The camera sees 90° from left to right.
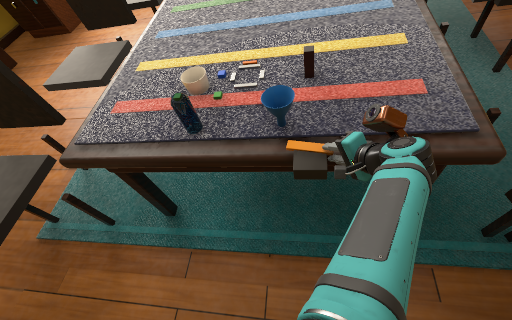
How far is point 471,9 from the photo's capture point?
2.199 metres

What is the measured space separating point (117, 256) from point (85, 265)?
20.0cm

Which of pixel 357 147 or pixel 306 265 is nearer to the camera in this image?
pixel 357 147

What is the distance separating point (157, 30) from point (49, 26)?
10.779 ft

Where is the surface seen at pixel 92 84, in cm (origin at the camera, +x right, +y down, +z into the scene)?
(-118.3, -54.6, 184.2)

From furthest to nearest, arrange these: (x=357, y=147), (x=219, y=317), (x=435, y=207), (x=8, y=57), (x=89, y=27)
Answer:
(x=8, y=57) > (x=89, y=27) > (x=435, y=207) > (x=219, y=317) > (x=357, y=147)

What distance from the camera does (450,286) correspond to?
1119mm

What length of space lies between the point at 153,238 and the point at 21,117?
104.9 centimetres

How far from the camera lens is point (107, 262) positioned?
4.886 feet

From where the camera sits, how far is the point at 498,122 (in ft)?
4.960

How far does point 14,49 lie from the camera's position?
3.624 m

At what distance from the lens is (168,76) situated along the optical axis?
1.125 metres

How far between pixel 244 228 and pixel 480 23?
225.3 centimetres

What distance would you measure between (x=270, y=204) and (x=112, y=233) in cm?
99.5

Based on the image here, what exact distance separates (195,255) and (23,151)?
1.993m

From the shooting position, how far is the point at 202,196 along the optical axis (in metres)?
1.605

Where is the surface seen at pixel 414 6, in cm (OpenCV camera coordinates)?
(67.1, -65.0, 107.8)

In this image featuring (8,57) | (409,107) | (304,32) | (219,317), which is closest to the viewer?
(409,107)

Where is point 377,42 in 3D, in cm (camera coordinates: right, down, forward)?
(46.8, -45.2, 98.0)

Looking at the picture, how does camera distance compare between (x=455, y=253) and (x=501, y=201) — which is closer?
(x=455, y=253)

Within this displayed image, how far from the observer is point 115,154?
3.022 ft

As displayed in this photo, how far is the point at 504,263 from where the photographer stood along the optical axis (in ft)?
3.659

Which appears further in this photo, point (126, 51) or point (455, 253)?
point (126, 51)
